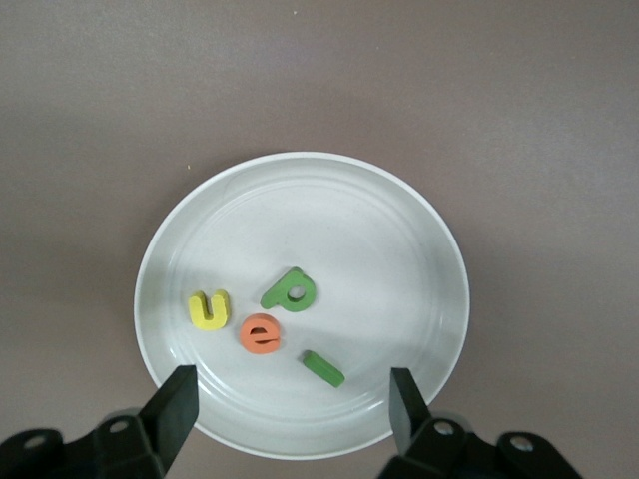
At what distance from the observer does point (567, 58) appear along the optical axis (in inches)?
8.92

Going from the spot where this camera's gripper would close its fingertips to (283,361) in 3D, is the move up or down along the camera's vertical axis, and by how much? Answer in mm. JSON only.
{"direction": "down", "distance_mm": 21}

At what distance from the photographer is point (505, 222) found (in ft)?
0.815

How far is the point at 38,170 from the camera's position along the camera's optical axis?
0.736 feet

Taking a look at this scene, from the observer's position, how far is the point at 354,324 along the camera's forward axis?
0.255m

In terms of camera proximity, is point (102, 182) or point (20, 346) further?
point (20, 346)

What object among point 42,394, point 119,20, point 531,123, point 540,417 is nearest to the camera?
point 119,20

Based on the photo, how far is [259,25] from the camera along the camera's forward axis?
213 mm

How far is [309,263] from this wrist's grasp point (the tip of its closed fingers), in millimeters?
91

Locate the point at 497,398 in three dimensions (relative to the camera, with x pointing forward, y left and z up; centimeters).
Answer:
(27.9, -12.8, -11.5)

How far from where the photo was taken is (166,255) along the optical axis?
22.0 centimetres

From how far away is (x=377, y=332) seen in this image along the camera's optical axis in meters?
0.256

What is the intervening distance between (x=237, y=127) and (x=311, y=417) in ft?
0.645

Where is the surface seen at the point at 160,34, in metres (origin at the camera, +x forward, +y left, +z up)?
(0.211, 0.089, 0.114)

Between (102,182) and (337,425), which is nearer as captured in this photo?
(102,182)

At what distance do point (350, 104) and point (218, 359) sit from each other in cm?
18.2

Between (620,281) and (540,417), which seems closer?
(620,281)

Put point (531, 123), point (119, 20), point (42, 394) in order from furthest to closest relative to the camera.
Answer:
point (42, 394)
point (531, 123)
point (119, 20)

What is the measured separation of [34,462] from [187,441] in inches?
7.96

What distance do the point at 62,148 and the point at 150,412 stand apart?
0.586 ft

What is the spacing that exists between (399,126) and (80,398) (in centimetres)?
27.7

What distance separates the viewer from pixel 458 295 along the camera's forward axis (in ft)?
0.771

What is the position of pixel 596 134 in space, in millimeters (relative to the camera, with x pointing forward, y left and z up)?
(238, -171, 67)

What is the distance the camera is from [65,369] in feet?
0.839

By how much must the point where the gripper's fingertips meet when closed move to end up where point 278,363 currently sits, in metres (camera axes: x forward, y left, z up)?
(0.095, 0.019, -0.022)

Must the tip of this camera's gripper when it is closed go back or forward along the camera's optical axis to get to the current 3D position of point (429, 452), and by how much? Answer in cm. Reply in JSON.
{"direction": "back", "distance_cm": 6.6}

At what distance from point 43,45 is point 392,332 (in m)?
0.265
